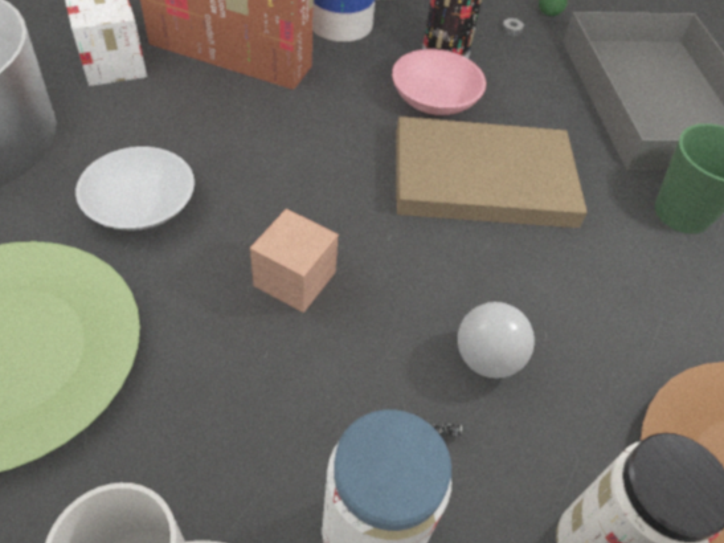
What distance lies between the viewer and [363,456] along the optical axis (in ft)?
1.288

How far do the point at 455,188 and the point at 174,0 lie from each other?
40.1 cm

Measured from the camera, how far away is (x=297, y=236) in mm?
595

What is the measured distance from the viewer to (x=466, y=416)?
0.562m

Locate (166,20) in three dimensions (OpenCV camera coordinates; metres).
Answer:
(-0.237, -0.303, 0.801)

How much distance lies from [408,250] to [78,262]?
311 millimetres

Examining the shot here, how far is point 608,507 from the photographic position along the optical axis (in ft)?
1.361

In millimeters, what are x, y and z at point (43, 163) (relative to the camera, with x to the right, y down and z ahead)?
(-335, -114, 702)

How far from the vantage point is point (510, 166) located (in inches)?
28.29

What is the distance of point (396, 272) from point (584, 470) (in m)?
0.245

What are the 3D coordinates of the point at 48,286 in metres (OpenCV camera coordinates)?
(-0.282, 0.014, 0.602)

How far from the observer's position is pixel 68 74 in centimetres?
79.3

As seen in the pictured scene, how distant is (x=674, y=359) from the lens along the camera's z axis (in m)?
0.612

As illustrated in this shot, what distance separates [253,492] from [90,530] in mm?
118

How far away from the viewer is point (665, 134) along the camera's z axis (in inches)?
31.77

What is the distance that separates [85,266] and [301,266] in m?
0.203

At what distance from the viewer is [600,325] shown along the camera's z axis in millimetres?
630
